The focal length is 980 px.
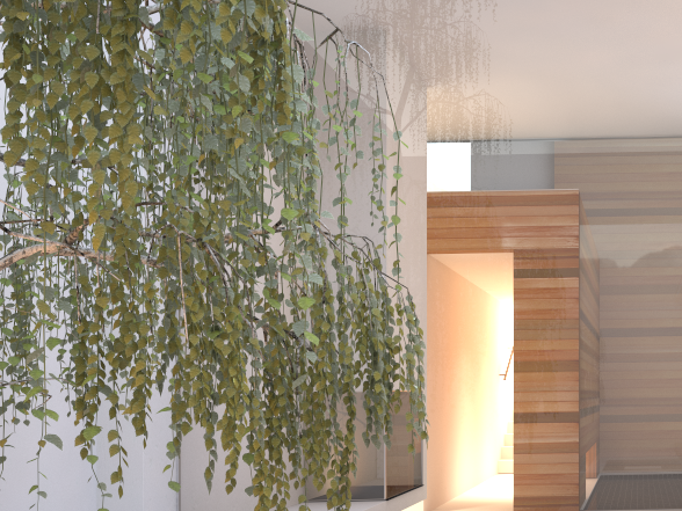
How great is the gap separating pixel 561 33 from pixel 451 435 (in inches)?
70.9

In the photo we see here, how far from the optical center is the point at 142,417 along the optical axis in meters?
1.91

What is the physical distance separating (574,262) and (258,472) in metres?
2.32

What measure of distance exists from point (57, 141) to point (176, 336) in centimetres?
39

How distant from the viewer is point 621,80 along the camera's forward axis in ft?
13.8

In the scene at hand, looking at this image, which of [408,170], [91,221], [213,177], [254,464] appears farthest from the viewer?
[408,170]

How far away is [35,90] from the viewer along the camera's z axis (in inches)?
63.9

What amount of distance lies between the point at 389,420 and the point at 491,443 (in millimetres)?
1929

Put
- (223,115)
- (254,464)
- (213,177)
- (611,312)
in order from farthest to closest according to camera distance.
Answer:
(611,312)
(213,177)
(254,464)
(223,115)

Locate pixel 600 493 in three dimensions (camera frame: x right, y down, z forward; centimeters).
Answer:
(107, 100, 399)

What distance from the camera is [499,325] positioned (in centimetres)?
422

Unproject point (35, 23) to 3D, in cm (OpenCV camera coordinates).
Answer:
(-57, -44, 226)

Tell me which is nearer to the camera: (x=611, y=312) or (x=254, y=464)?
(x=254, y=464)

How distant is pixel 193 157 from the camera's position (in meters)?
2.27

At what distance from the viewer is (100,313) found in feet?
6.44

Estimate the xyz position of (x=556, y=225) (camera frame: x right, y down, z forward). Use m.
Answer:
(0.89, -0.15, 4.21)

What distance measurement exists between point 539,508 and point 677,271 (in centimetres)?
118

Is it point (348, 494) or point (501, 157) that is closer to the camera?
point (348, 494)

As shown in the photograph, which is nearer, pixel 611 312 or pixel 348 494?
pixel 348 494

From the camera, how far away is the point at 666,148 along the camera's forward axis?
4.12 m

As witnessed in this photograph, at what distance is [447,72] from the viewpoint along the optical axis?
4443 mm

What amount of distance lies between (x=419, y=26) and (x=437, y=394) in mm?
1602

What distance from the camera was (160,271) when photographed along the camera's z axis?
6.59 ft
